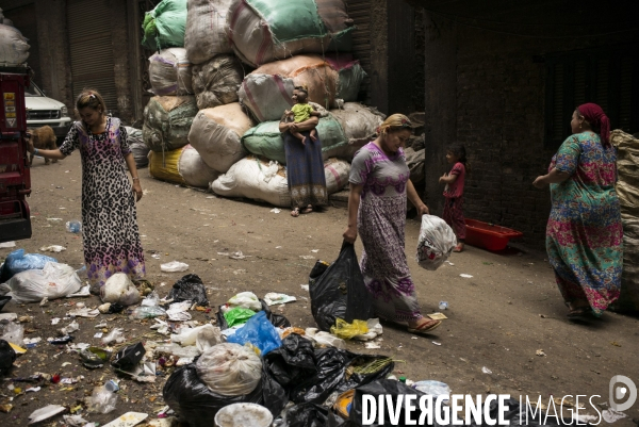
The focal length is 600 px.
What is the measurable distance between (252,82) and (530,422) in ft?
22.3

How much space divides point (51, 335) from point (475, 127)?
536cm

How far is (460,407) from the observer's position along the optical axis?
124 inches

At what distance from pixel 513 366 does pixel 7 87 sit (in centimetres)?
374

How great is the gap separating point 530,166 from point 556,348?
3.08 m

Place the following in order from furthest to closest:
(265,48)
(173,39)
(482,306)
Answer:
1. (173,39)
2. (265,48)
3. (482,306)

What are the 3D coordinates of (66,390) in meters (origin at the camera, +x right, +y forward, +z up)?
(-1.41, 3.33, -0.98)

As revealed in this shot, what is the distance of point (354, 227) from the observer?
13.7 ft

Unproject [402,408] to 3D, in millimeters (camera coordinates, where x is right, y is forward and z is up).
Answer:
(344, 2498, -813)

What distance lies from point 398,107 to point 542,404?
7.00m

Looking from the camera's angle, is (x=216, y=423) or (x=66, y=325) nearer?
(x=216, y=423)

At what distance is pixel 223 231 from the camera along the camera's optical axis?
23.5 feet

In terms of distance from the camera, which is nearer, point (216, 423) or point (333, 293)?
point (216, 423)

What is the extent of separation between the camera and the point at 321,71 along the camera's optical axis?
8.95 meters

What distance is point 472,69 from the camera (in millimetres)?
7316

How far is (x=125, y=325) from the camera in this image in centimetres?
416

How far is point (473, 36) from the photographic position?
7227mm

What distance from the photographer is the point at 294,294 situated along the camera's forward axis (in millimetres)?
4988

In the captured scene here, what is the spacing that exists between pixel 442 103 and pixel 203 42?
394cm

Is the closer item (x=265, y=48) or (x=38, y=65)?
(x=265, y=48)

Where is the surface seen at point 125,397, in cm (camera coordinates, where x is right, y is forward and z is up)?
(-106, 327, -101)

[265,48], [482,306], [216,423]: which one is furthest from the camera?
[265,48]

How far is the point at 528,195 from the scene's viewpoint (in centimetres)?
687
